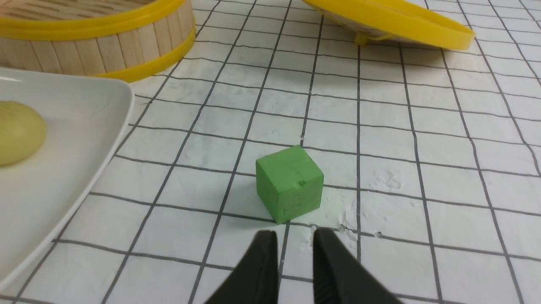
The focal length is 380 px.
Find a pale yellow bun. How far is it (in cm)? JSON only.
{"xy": [23, 127], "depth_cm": 27.7}
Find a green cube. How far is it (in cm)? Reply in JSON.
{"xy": [288, 172], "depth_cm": 25.1}
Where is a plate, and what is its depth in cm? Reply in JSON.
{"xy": [83, 104], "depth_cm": 33.8}
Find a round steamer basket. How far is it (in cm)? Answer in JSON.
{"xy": [119, 39], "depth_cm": 35.3}
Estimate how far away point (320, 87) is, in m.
0.391
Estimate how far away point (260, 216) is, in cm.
27.0
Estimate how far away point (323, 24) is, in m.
0.497
